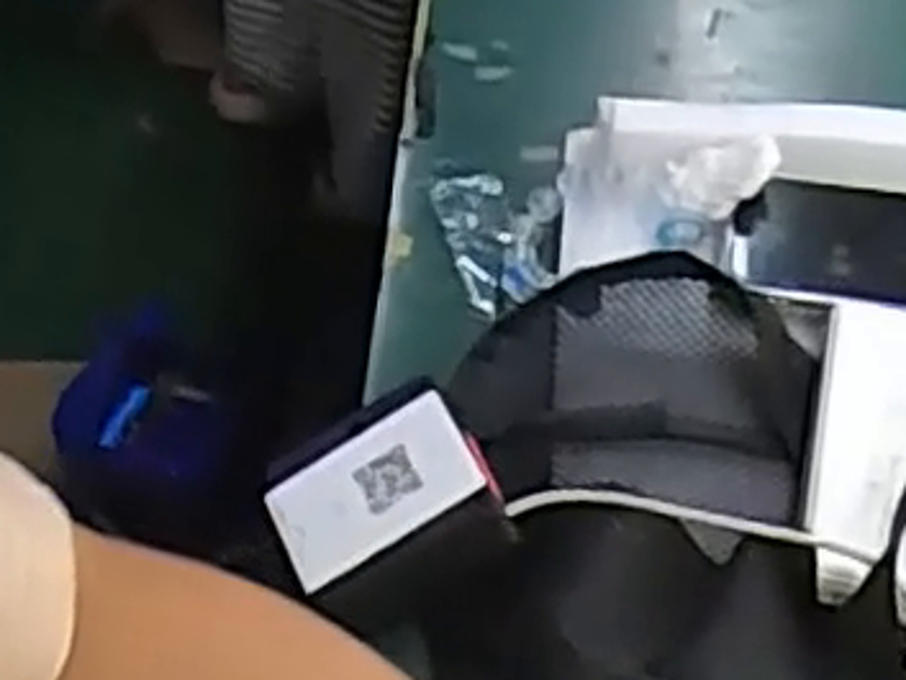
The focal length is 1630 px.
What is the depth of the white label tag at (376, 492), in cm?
62.1
